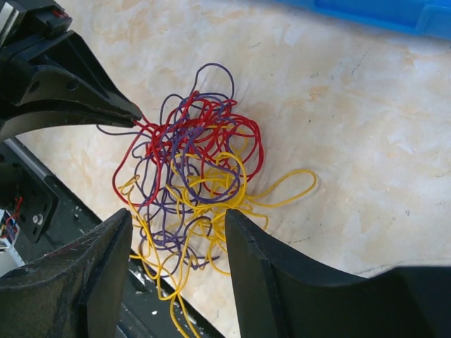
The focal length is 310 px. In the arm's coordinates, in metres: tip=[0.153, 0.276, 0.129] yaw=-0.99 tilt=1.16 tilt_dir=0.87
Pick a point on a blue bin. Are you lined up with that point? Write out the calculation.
Blue bin: at (447, 19)
Going straight down, the gripper lands at: (261, 222)
Error right in the picture ~ 0.125 m
Error up in the picture ~ 0.101 m
Picture right, in the arm's axes = (cos(yaw), sin(yaw)) = (cos(-0.99), sin(-0.99)) = (0.549, -0.836)
Picture up, in the arm's axes = (-sin(yaw), cos(yaw)) = (0.836, 0.549)
Move = error right * picture right + error up * picture up = 0.125 * (0.549, -0.836) + 0.101 * (0.836, 0.549) = (0.153, -0.049) m
New position = tip + move = (0.153, 0.276) + (0.153, -0.049) = (0.306, 0.227) m
Distance to move = sqrt(0.153**2 + (-0.049)**2) = 0.161 m
Lined up (within 0.02 m)? 0.161 >= 0.02, so no
